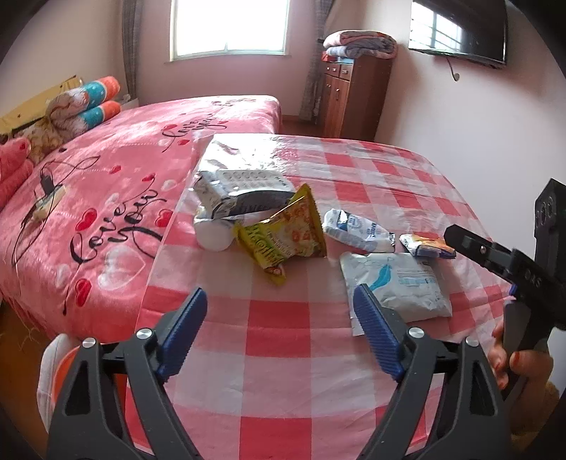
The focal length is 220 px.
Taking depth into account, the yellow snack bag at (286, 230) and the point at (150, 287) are 157 millimetres apart.
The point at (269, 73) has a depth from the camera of 2035 millimetres.
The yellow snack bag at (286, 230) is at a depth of 221 millimetres.
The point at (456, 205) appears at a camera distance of 358 millimetres.
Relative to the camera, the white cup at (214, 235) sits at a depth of 224 millimetres.
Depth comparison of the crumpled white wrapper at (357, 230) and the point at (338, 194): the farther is the point at (338, 194).
